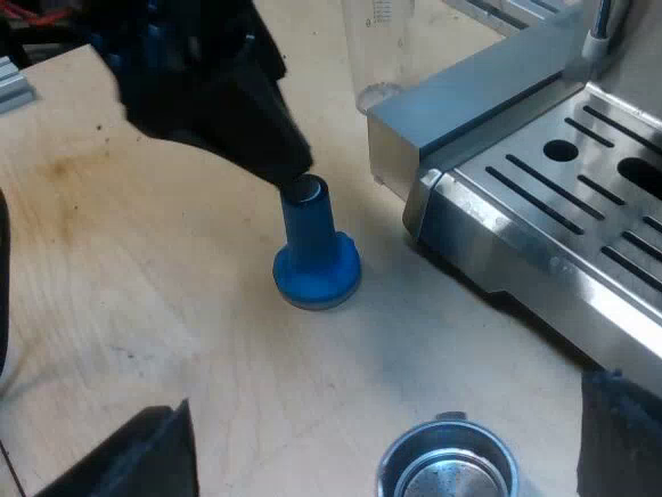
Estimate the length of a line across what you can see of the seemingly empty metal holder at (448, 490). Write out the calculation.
True span: about 5.7 cm
Edges: (377, 479), (519, 479)
Span in pixels = 519 - 377 = 142 px
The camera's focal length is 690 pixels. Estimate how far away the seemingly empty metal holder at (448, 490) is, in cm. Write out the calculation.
Depth = focal length * true span / span in pixels = 690 * 5.7 / 142 = 27.7 cm
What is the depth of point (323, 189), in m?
0.36
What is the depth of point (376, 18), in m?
0.45
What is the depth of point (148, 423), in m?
0.10
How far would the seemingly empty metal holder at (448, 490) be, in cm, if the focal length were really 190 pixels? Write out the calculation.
Depth = focal length * true span / span in pixels = 190 * 5.7 / 142 = 7.6 cm
